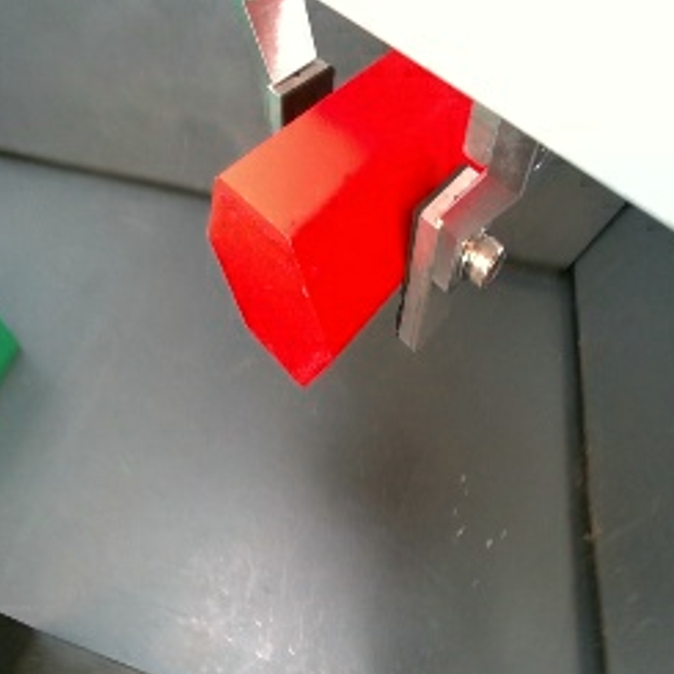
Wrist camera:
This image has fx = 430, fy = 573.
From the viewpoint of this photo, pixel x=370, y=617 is 17.5 centimetres away.
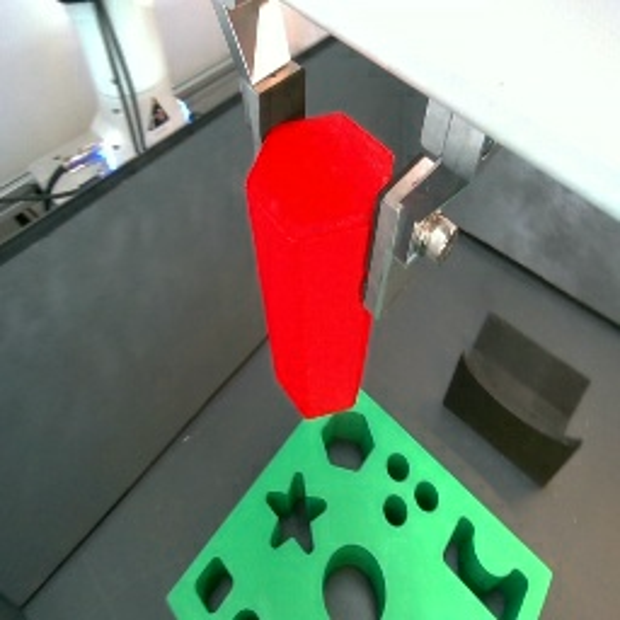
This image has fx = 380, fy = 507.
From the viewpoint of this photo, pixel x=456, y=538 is 35.9 centimetres away.
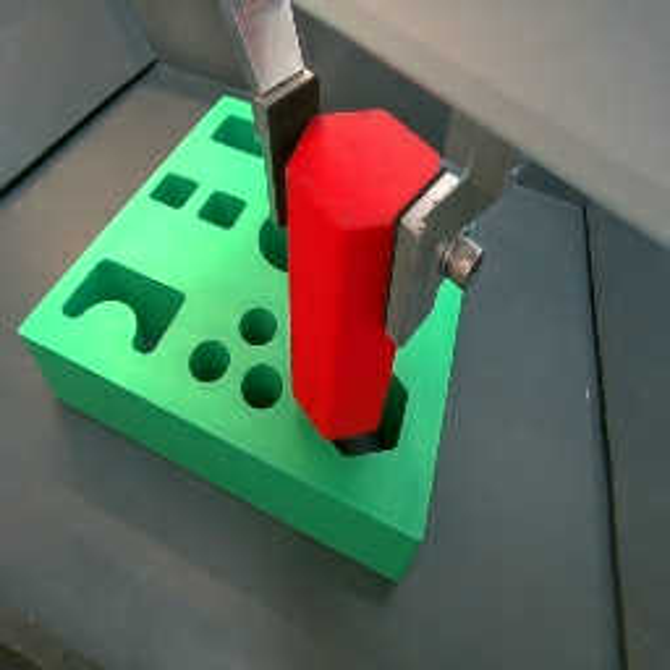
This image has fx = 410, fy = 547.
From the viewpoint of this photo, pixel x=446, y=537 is 23.4 centimetres away.
